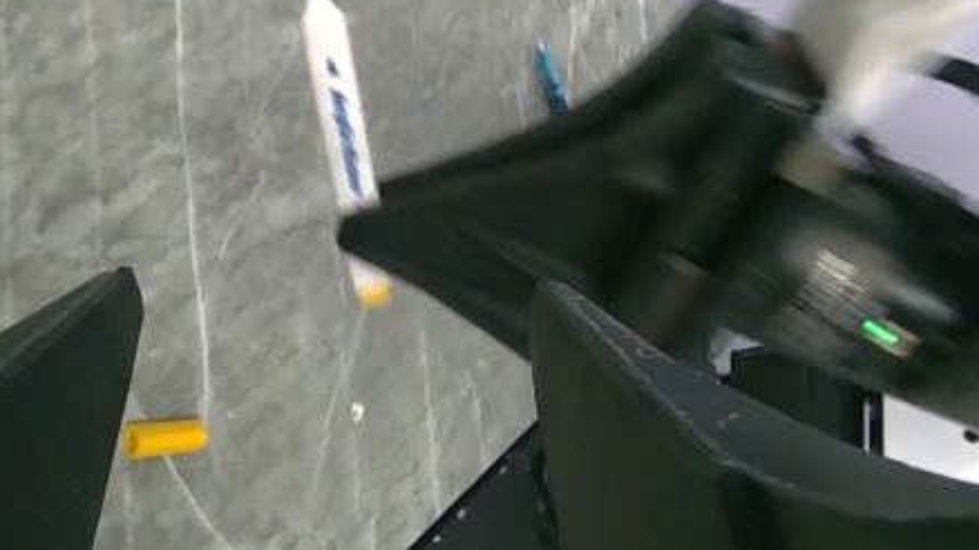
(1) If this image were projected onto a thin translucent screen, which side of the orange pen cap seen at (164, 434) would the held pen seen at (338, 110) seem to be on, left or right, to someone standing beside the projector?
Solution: right
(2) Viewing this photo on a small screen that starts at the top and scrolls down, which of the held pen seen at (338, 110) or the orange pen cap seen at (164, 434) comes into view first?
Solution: the held pen
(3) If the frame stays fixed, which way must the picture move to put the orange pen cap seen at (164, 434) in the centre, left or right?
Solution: right
